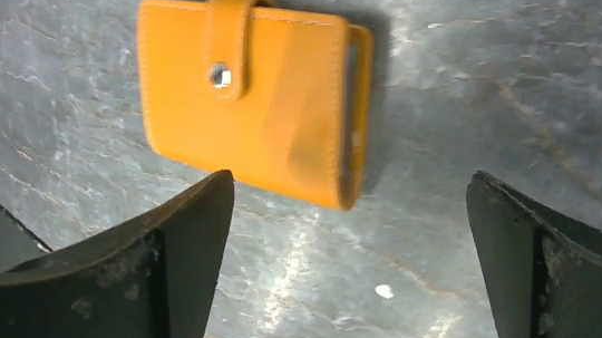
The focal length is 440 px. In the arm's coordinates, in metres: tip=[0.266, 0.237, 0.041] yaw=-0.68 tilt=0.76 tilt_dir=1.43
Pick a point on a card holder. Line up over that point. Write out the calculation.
Card holder: at (256, 88)
Spot straight below the gripper: (381, 156)
Offset right in the picture ≈ -0.043 m
Offset up in the picture ≈ 0.028 m
Picture right, in the arm's axes = (cos(yaw), sin(yaw)) = (cos(-0.68), sin(-0.68)) = (0.778, -0.629)
Picture up, in the arm's axes = (-sin(yaw), cos(yaw)) = (0.629, 0.778)
Move = offset right * picture right + offset up * picture up = -0.043 * (0.778, -0.629) + 0.028 * (0.629, 0.778) = (-0.016, 0.049) m
Target = tip + move = (0.266, 0.237) + (-0.016, 0.049) = (0.250, 0.286) m
Distance to move = sqrt((-0.016)^2 + 0.049^2) = 0.052 m
Lined up before the move (within 0.02 m)? 0.052 >= 0.02, so no
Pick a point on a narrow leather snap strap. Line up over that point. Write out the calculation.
Narrow leather snap strap: at (229, 10)
Spot straight below the gripper: (381, 156)
Offset right in the picture ≈ -0.052 m
Offset up in the picture ≈ 0.057 m
Picture right, in the arm's axes = (cos(yaw), sin(yaw)) = (cos(-0.68), sin(-0.68)) = (0.778, -0.629)
Picture up, in the arm's axes = (-sin(yaw), cos(yaw)) = (0.629, 0.778)
Move = offset right * picture right + offset up * picture up = -0.052 * (0.778, -0.629) + 0.057 * (0.629, 0.778) = (-0.005, 0.077) m
Target = tip + move = (0.266, 0.237) + (-0.005, 0.077) = (0.261, 0.314) m
Distance to move = sqrt((-0.005)^2 + 0.077^2) = 0.077 m
Lined up before the move (within 0.02 m)? 0.077 >= 0.02, so no
